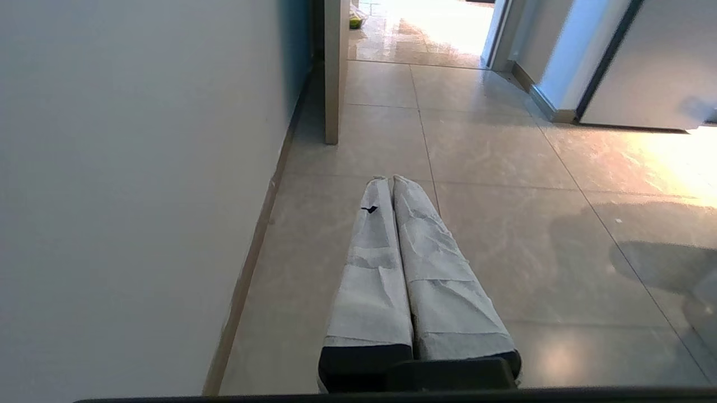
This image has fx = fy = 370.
Point (100, 258) is how far from the camera in feet? Tell me briefly.
Answer:
The camera is separated from point (100, 258) by 1.3 feet.
What's the distance to point (104, 174) from the camera position in feet? Tell me briefly.
Answer:
The distance from the camera to point (104, 174) is 1.3 feet.
Checking: how far is point (100, 258) from point (236, 245) in feet? Tell me briefly.
Answer:
Taking depth into account, point (100, 258) and point (236, 245) are 1.7 feet apart.
What's the range from the camera to point (236, 245) in feet? Tell me briefly.
Answer:
In this image, the depth of point (236, 245) is roughly 3.0 feet.
Depth check: which is nearer the camera, point (558, 137) or point (499, 83)? Tell me briefly.
Answer:
Between point (558, 137) and point (499, 83), the one closer to the camera is point (558, 137).
Need depth of point (619, 182) from the camera. (in feet) Tell me briefly.
Answer:
Point (619, 182) sits 5.0 feet from the camera.
